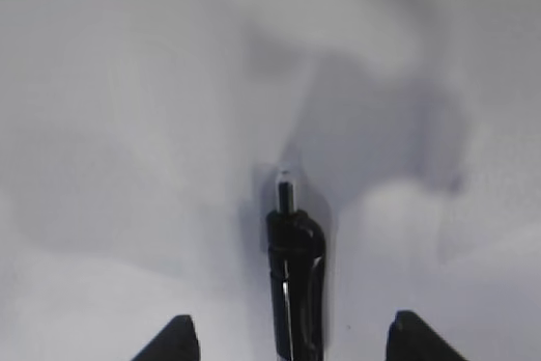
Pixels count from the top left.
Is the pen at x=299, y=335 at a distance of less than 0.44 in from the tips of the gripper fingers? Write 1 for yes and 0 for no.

0

